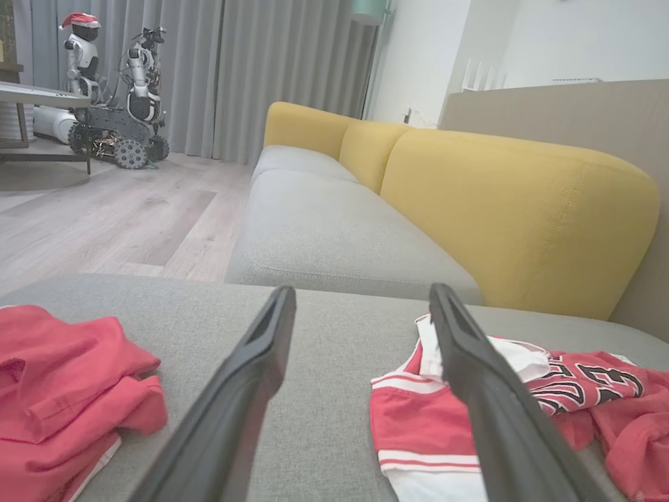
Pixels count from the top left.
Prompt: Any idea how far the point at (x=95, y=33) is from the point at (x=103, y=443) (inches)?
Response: 145.0 in

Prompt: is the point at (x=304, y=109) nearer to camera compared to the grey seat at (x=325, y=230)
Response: no

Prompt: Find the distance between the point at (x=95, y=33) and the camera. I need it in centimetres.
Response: 284.7 cm

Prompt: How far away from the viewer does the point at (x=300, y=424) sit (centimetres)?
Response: 26.6 cm

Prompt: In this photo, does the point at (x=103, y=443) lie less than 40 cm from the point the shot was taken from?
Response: yes

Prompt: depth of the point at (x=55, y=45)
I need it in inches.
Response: 118.8 in

